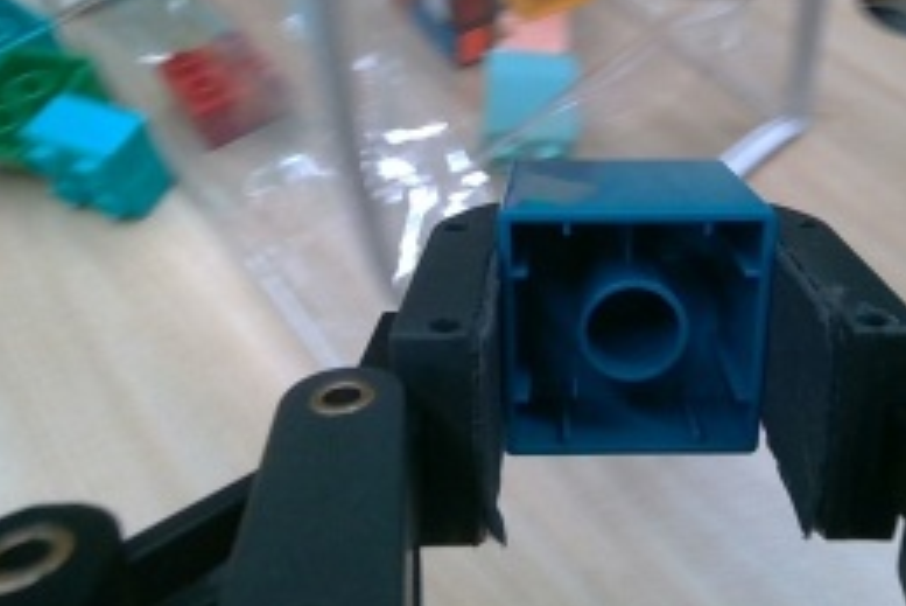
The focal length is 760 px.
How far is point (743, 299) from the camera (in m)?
0.09
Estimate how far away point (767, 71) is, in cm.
32.8
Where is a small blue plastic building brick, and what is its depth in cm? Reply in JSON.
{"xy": [92, 152], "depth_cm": 23.2}
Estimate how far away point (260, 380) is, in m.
0.22
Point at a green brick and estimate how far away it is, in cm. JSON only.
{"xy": [36, 75], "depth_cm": 26.1}
